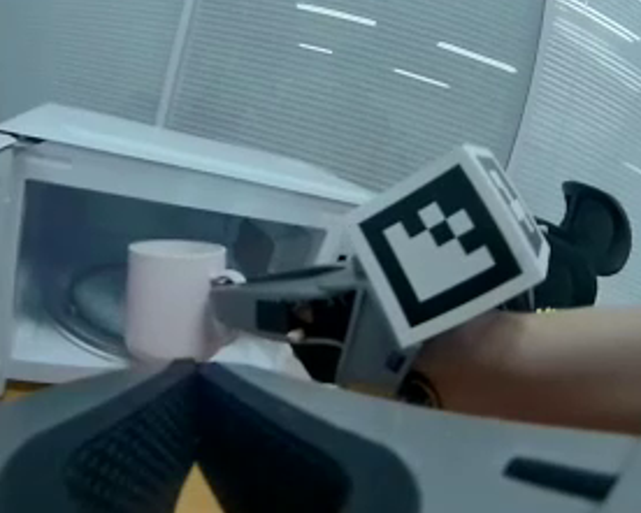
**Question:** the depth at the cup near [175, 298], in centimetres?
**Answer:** 24.3

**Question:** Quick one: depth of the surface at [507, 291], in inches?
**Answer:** 5.7

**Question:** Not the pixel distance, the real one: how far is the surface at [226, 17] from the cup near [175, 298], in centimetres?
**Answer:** 100.6

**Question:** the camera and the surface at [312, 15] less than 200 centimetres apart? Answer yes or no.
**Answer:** yes

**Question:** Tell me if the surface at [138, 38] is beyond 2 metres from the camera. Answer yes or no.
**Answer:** no

